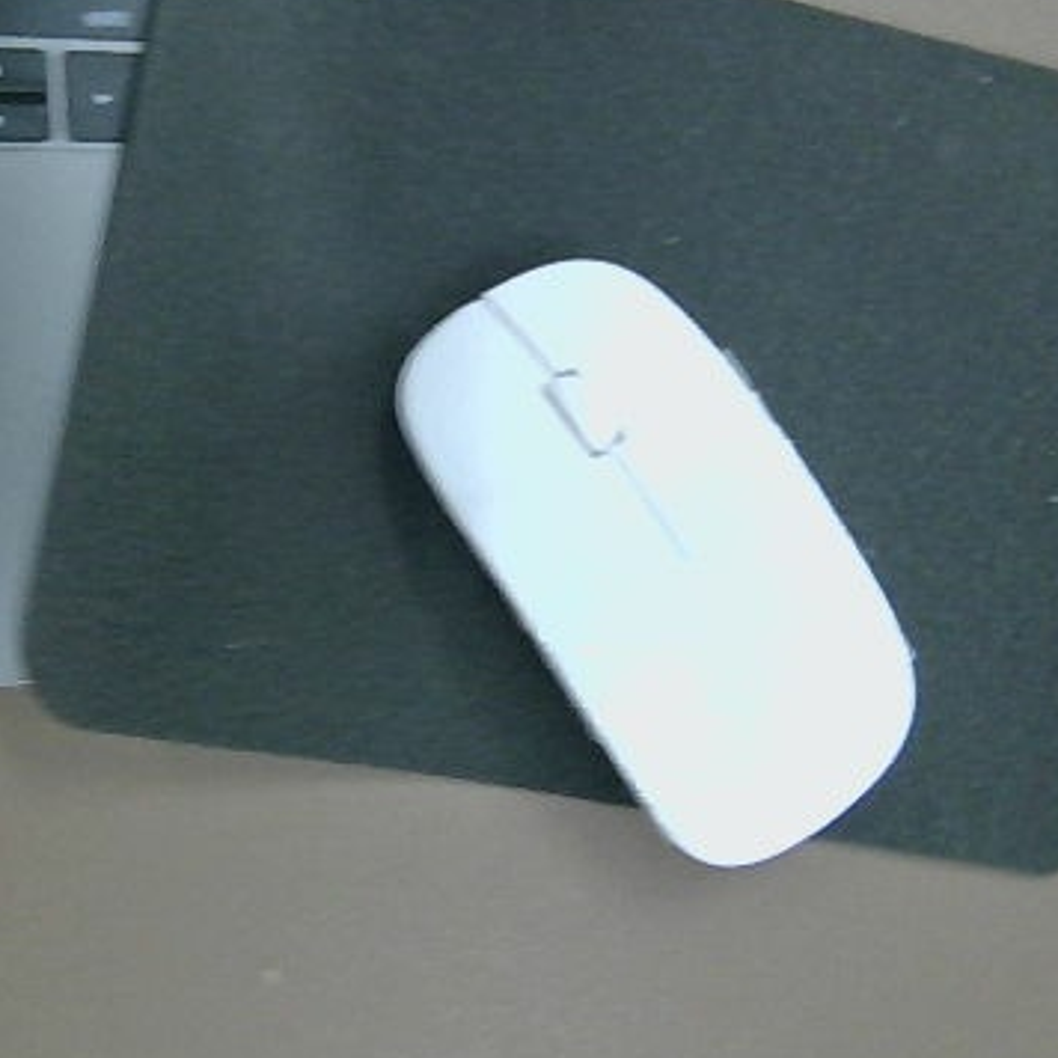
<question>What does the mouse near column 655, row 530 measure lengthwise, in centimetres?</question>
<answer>11.0</answer>
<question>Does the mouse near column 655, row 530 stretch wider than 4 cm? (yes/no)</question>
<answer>Yes.</answer>
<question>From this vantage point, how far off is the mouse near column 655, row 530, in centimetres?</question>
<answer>23.8</answer>
